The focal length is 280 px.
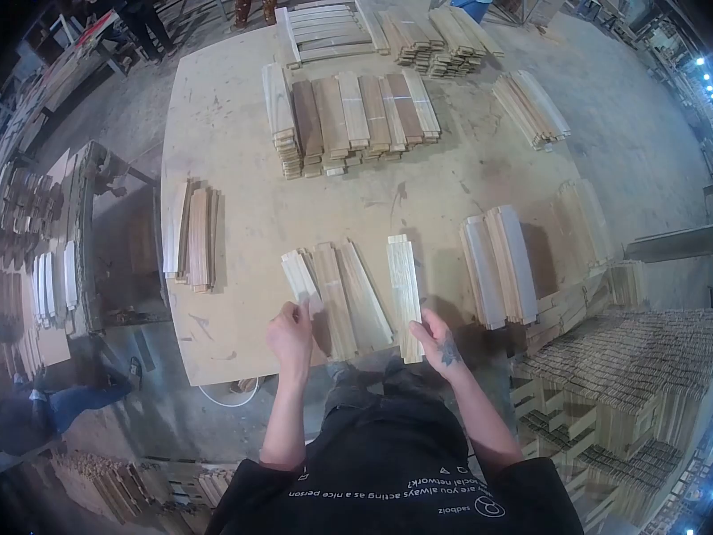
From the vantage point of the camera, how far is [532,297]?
1.529ft

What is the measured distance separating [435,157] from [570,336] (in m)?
1.370

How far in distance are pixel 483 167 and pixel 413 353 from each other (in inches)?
19.13

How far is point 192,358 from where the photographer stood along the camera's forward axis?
53.4 cm

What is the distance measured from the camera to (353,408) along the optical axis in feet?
1.870

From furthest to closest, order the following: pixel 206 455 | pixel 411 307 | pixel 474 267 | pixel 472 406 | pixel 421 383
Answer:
pixel 206 455 > pixel 421 383 > pixel 474 267 > pixel 411 307 > pixel 472 406

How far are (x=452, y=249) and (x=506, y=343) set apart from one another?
101.3cm

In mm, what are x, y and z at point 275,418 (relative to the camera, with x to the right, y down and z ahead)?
(-136, 248, 390)

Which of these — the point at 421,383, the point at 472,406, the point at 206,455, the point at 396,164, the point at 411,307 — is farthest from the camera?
the point at 206,455

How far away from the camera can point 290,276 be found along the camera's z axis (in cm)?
55.3

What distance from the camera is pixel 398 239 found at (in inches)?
19.60

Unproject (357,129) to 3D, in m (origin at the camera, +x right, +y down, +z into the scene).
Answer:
(0.000, -0.297, 0.536)

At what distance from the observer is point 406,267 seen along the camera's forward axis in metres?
0.491

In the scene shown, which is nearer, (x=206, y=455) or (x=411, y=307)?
(x=411, y=307)

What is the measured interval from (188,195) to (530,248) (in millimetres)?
865

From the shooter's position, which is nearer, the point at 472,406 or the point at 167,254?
the point at 472,406

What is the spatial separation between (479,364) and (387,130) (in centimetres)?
127.7

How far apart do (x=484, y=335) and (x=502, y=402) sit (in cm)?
43.7

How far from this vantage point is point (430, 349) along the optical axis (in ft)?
1.453

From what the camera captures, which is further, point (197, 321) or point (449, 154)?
point (449, 154)

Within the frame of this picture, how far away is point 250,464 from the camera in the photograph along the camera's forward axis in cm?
33.6

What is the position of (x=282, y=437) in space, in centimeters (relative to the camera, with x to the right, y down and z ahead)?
(-12.3, 27.5, 37.2)

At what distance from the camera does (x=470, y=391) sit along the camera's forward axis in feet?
1.312
